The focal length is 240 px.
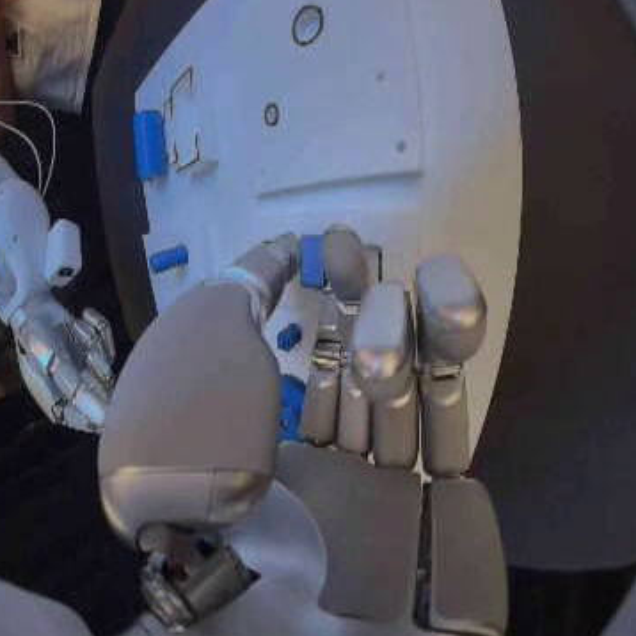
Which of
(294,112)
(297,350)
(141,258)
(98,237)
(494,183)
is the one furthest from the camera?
(98,237)

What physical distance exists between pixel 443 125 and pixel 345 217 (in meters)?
0.067

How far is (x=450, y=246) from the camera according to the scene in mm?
113

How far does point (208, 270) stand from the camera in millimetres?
207

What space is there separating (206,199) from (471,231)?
0.645 ft

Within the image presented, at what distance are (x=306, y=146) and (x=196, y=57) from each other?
0.143 m

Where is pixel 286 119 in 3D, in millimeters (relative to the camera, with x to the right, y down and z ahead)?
(-17, -96, 127)

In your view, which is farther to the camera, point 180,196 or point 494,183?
point 180,196

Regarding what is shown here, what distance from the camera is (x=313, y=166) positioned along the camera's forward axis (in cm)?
12.9

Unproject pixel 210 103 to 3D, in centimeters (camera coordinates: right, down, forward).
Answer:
(-8.2, -13.6, 14.9)

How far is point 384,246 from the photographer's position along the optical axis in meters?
0.129

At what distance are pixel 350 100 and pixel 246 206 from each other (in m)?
0.097

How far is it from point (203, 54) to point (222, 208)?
117 millimetres

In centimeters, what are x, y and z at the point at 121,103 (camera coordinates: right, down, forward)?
(-28.7, -25.8, 22.7)

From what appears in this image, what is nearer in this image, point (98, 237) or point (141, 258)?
point (141, 258)

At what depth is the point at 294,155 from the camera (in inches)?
5.23

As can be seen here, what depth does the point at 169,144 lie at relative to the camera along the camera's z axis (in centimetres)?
18.2

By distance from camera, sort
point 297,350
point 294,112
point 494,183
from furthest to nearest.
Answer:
point 297,350 > point 294,112 > point 494,183

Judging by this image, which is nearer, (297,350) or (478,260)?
(478,260)

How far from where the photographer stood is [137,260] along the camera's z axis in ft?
1.001

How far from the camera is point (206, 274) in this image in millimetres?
209

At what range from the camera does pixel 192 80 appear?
13.7 centimetres

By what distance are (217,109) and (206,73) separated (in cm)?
2.9
